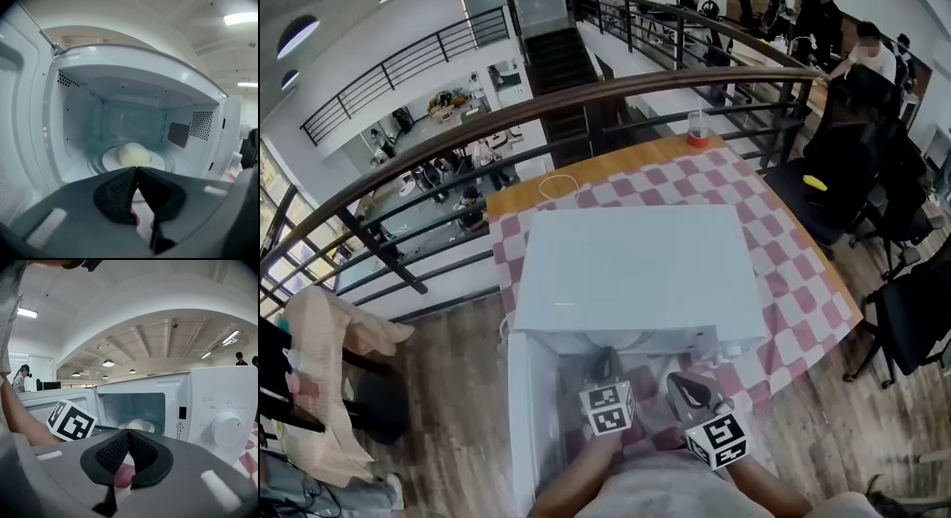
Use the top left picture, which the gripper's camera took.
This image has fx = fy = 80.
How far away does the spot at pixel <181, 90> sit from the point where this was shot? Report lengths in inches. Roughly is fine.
approx. 4 inches

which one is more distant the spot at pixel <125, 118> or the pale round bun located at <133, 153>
the spot at pixel <125, 118>

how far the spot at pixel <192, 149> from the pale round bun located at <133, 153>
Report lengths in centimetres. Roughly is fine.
approx. 15 centimetres

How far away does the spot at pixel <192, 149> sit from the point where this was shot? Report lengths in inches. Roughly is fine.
approx. 6 inches

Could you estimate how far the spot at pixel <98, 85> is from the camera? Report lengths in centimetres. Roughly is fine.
approx. 15 centimetres

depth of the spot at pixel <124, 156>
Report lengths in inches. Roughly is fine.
approx. 7 inches

